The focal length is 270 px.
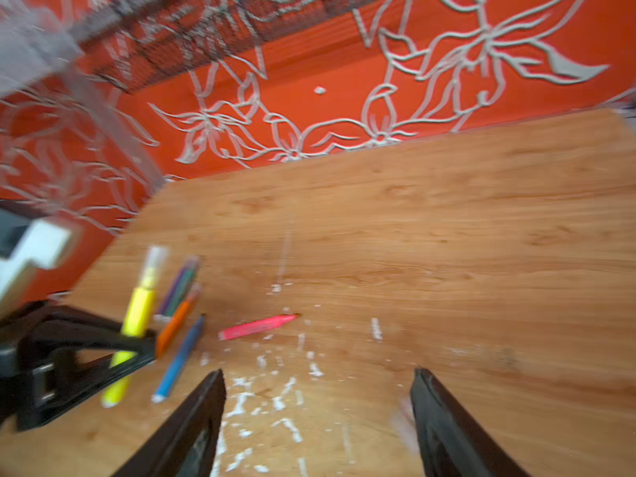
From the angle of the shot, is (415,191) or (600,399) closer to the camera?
(600,399)

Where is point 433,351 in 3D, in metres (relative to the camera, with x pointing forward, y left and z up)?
(0.307, -0.132, -0.120)

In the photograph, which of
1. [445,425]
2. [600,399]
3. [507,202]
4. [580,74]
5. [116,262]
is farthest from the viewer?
[116,262]

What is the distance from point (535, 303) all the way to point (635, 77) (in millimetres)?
476

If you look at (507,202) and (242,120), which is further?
(242,120)

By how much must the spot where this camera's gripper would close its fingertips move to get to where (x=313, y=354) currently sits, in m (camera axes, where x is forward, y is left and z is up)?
(0.255, 0.006, -0.093)

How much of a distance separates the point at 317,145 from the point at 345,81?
16.4cm

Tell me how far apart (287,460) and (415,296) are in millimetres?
228

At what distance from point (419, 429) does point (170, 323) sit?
462 millimetres

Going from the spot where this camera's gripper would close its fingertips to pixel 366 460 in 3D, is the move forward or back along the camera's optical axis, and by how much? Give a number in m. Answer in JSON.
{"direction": "forward", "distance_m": 0.170}

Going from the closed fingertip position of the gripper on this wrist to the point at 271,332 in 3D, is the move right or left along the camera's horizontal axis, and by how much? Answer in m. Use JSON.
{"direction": "left", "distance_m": 0.066}

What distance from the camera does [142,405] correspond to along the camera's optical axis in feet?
1.255

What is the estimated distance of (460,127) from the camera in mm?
578

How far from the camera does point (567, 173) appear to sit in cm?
40.0

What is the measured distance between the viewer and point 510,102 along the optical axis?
52.3cm

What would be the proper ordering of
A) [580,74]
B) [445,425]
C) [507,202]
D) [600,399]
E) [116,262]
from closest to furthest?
[445,425], [600,399], [507,202], [580,74], [116,262]

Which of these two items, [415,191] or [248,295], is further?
[415,191]

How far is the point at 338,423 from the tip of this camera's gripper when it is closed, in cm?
24.1

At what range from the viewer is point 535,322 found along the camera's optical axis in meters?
0.292

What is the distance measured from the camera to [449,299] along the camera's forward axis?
0.338 metres

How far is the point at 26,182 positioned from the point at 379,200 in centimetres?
80.0

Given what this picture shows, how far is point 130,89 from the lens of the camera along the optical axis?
2.279 feet

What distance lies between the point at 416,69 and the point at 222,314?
1.849ft

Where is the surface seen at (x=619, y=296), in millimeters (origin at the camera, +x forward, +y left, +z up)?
(282, -319, -57)

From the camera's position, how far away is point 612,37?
428 mm

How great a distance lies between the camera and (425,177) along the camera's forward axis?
49.5 cm

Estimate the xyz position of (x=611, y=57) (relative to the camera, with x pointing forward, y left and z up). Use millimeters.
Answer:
(445, -501, 289)
